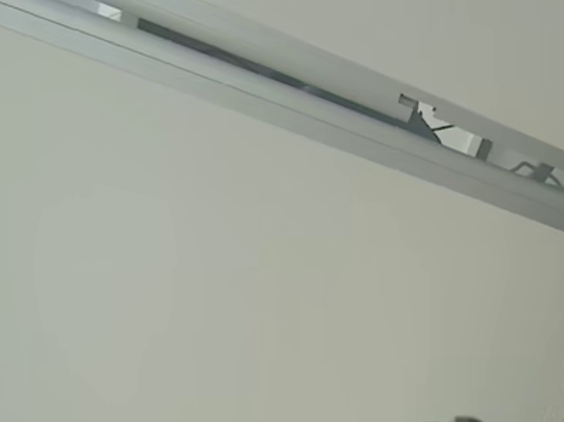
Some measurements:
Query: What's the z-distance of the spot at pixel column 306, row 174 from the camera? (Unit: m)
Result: 0.709 m from the camera.
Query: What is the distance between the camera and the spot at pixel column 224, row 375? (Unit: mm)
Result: 774 mm.
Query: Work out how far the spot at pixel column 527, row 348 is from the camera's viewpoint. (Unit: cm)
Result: About 70.3 cm from the camera.
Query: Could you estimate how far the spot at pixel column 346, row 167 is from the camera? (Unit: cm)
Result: Approximately 69.9 cm.
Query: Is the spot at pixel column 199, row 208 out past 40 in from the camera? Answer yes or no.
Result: No
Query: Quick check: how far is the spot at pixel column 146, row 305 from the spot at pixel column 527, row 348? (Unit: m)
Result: Looks like 0.400 m.
